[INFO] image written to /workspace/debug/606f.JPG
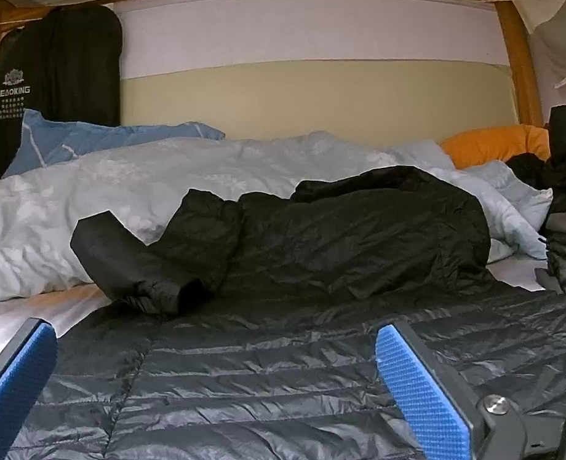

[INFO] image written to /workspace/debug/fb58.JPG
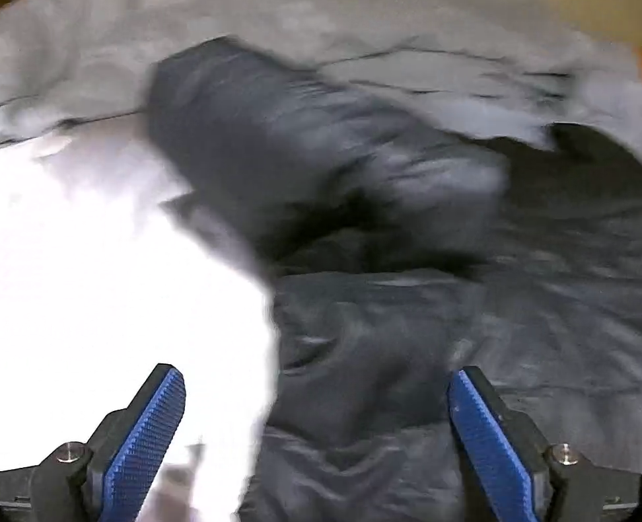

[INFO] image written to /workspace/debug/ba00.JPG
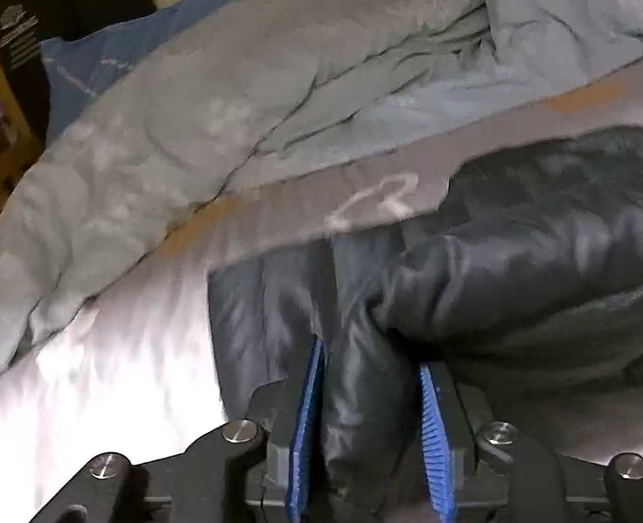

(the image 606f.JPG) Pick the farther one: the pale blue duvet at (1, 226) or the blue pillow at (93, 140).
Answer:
the blue pillow
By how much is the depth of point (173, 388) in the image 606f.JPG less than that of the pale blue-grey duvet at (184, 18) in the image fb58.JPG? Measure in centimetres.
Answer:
21 centimetres
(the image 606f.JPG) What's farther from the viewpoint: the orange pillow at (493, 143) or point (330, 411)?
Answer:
the orange pillow at (493, 143)
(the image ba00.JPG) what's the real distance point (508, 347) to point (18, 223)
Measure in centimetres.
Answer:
75 centimetres
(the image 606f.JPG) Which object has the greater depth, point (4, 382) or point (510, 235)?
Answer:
point (510, 235)
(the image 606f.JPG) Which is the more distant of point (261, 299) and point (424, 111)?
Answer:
point (424, 111)
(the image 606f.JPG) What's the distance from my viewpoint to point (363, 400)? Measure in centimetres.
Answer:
23 centimetres
